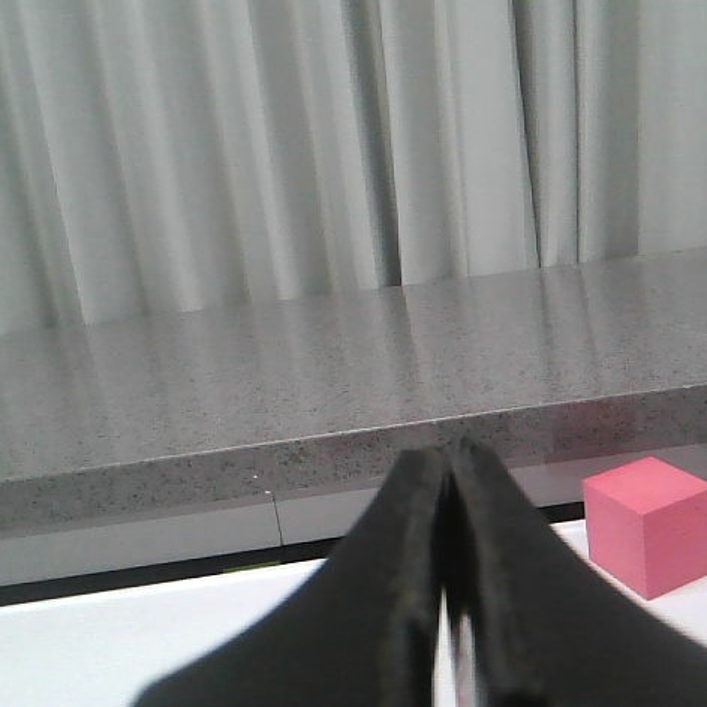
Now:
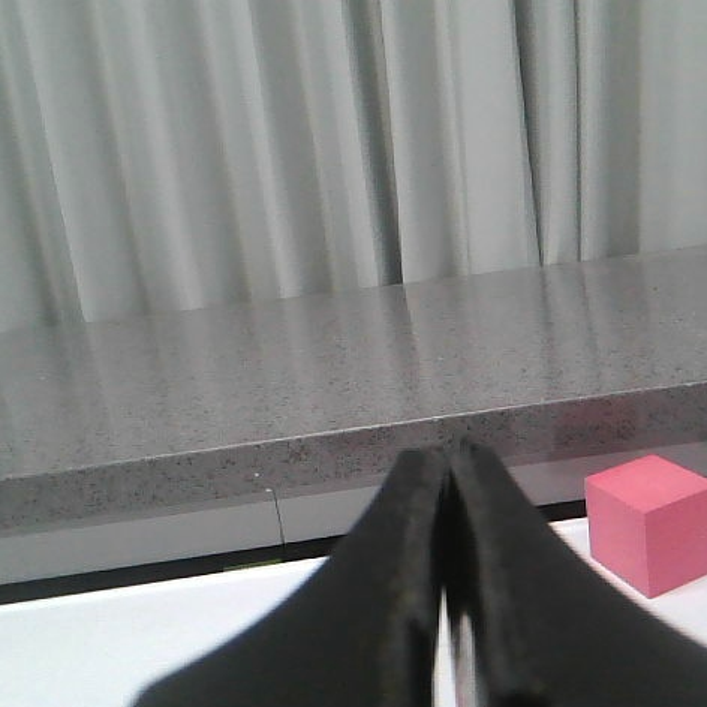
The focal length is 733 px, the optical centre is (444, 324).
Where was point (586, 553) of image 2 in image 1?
[585, 554]
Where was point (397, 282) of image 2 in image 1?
[396, 284]
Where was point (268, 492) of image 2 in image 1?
[268, 493]
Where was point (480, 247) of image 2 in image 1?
[479, 249]
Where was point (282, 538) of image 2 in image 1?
[281, 540]
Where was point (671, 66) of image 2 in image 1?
[670, 69]
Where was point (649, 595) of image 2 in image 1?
[647, 597]
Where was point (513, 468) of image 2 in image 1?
[512, 469]
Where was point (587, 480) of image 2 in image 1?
[586, 481]
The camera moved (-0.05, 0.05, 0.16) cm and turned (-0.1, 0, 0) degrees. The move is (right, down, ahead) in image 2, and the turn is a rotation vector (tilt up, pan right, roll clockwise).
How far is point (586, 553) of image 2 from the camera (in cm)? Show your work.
In image 1: (585, 554)
Lens distortion: small
Corrected for the turn = (585, 554) rotated by (0.1, 0, 0) degrees = (585, 553)
Parallax in x = 585 − 586 = -1 px, too small to triangulate
Depth ≈ 51.7 cm
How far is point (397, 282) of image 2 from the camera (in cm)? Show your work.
In image 1: (396, 284)
Lens distortion: small
Corrected for the turn = (396, 284) rotated by (0.1, 0, 0) degrees = (396, 283)
Parallax in x = 396 − 397 = -1 px, too small to triangulate
Depth ≈ 121.2 cm
